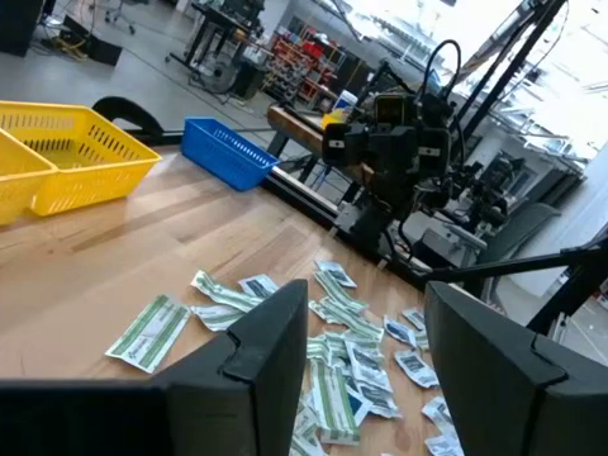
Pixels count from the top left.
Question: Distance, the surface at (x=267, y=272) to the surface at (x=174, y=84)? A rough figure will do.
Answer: 399 cm

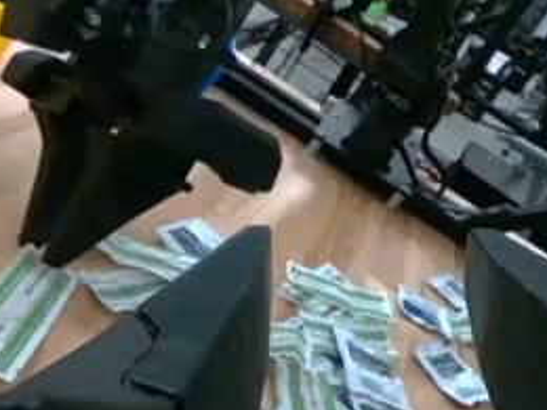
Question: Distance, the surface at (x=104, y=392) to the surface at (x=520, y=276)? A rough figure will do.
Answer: 5 cm

